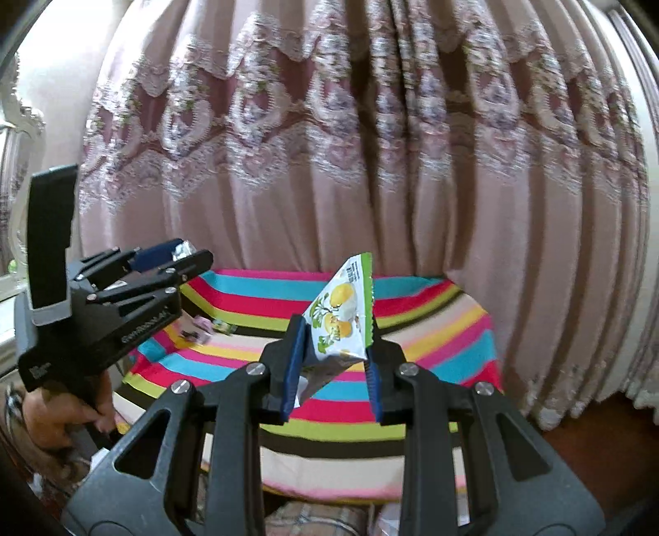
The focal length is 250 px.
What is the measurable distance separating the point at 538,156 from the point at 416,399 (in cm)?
78.3

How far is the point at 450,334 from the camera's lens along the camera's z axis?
50.9 centimetres

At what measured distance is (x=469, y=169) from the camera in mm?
577

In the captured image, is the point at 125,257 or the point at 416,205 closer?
the point at 125,257

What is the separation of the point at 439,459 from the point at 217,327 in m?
0.800

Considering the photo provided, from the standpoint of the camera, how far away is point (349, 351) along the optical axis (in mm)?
95

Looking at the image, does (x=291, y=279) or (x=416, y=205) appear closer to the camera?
(x=416, y=205)

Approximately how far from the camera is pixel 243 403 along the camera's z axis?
63mm

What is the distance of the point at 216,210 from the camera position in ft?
2.534

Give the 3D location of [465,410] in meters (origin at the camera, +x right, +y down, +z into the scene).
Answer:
(0.043, 0.049, 0.062)

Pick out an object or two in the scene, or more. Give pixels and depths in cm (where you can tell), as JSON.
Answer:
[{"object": "pink patterned curtain", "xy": [371, 165], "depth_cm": 66.3}, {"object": "green-and-white lemon snack packet", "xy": [342, 318], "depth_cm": 10.5}, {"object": "striped tablecloth", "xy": [433, 322], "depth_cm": 58.9}, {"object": "wrapper", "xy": [184, 249]}]

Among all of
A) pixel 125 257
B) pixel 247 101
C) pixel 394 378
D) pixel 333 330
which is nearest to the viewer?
pixel 394 378

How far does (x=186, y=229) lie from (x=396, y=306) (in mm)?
735

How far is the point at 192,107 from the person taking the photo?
24.88 inches

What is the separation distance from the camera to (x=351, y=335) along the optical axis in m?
0.099

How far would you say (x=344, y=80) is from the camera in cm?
55.6

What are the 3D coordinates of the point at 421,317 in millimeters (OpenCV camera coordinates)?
(239, 164, 644)

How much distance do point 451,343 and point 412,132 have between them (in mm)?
543
